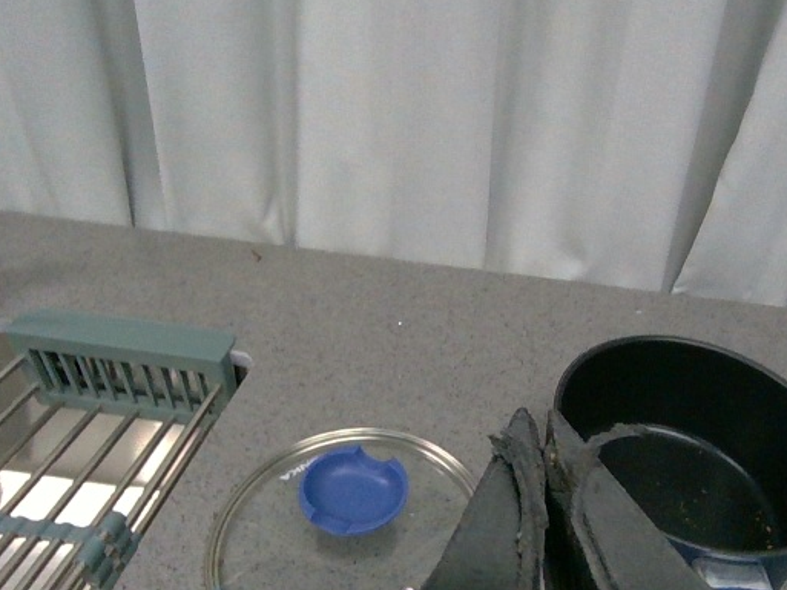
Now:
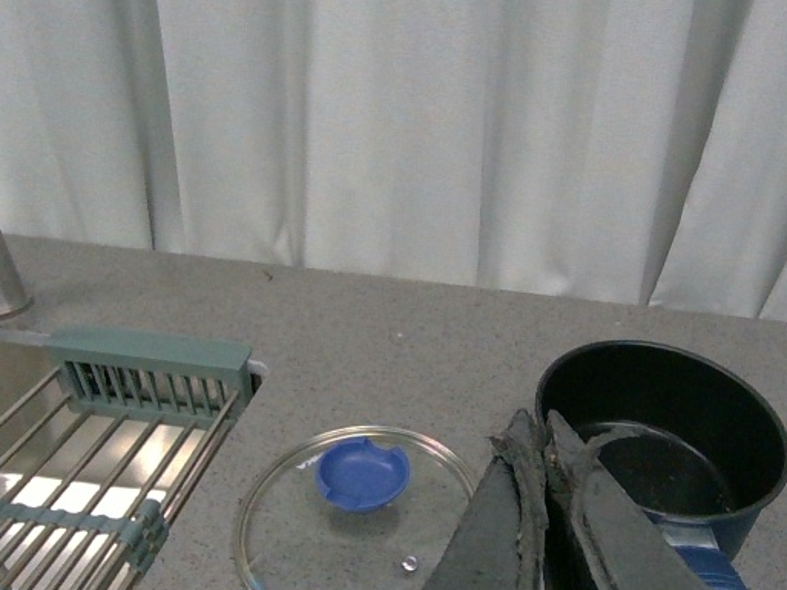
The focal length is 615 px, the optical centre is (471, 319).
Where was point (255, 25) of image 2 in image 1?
out of view
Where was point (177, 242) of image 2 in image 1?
[158, 218]
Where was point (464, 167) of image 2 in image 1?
[472, 138]
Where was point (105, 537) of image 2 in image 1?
[69, 547]
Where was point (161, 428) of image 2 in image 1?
[138, 422]
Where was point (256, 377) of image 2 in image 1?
[241, 369]
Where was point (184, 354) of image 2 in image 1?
[162, 344]
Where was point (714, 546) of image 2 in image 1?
[767, 587]
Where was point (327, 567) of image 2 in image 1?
out of view
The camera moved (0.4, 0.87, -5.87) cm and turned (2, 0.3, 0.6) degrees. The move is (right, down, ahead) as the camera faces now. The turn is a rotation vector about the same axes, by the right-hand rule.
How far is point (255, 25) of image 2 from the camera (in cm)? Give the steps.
Same point in image 1: out of view, so can't triangulate
Estimated depth ≈ 58.3 cm
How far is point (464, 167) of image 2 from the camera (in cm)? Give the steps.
Same point in image 1: (472, 138)
Lens distortion: small
Corrected for the turn = (472, 138) rotated by (-2, -0.3, -0.6) degrees = (467, 161)
Disparity in y = 161 − 167 = -6 px, too small to triangulate
Estimated depth ≈ 63.1 cm
